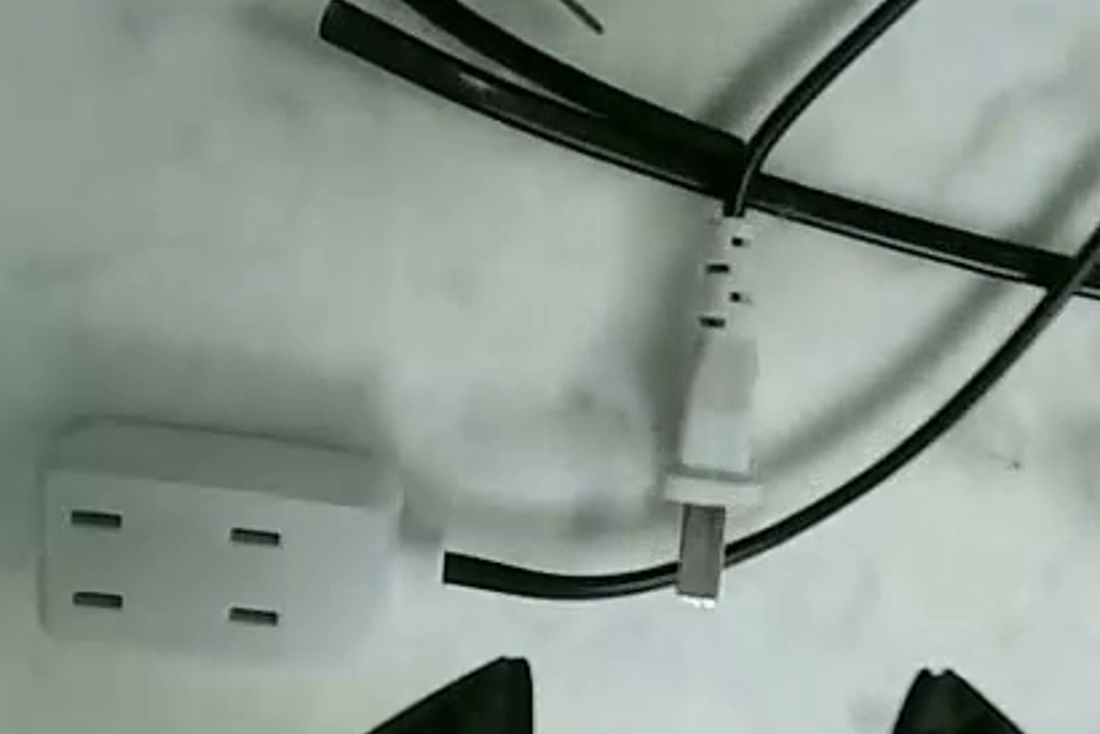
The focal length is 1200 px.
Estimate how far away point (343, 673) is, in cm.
19.2
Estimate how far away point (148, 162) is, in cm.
16.9
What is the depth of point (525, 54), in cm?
16.1
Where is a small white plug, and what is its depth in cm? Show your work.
Location: (713, 480)
Endpoints: (711, 253), (711, 604)
Apparent size = 604 - 253 = 351 px
Real size: about 4.9 cm
Distance = focal length * real size / apparent size = 1200 * 4.9 / 351 = 16.8 cm
